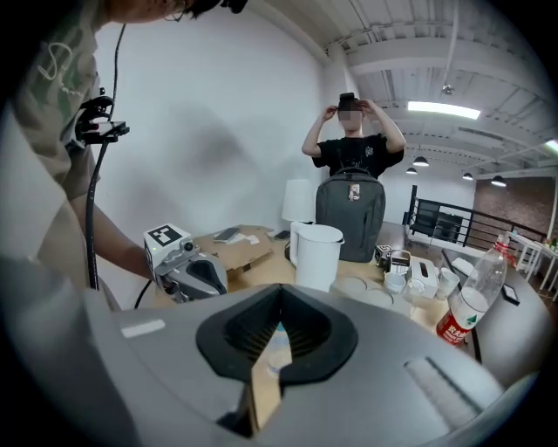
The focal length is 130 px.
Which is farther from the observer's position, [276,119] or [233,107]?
[276,119]

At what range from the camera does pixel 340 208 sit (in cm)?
51.9

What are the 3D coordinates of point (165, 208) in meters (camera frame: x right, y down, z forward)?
(-0.498, -0.050, 0.447)

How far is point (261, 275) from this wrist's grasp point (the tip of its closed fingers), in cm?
46.3

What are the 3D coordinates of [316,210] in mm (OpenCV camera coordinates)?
(155, -42, 589)

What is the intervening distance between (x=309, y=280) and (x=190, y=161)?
67.5cm

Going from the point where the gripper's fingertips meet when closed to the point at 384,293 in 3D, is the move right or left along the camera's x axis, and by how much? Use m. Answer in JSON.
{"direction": "right", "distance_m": 0.319}

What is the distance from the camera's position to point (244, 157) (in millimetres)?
667

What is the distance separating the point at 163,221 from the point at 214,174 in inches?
12.43

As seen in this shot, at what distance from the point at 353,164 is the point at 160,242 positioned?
92.8cm

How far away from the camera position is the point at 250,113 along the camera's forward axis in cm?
62.1

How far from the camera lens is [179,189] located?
475 millimetres

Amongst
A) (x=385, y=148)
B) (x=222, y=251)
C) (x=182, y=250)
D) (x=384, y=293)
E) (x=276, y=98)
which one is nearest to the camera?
(x=182, y=250)

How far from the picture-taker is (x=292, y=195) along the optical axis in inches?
21.77

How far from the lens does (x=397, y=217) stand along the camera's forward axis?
154.86 inches

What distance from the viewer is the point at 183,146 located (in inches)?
17.52

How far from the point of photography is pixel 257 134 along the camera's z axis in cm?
69.0

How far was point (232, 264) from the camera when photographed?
43.4 cm

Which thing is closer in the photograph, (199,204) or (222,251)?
(222,251)

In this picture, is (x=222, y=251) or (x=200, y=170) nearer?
(x=222, y=251)

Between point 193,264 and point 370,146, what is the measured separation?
99.7 cm

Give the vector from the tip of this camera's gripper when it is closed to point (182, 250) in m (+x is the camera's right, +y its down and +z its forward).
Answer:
(-0.182, 0.004, 0.103)

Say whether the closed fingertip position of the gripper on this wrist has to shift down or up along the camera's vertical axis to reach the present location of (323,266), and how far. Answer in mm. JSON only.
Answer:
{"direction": "down", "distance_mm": 82}

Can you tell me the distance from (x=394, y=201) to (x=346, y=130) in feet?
15.928

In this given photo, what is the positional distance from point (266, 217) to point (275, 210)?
87mm

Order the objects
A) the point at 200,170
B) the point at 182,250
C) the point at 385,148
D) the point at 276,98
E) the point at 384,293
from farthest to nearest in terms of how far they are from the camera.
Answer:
the point at 276,98
the point at 385,148
the point at 200,170
the point at 384,293
the point at 182,250

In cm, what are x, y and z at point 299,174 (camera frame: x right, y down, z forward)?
(13.9, -37.1, 102.3)
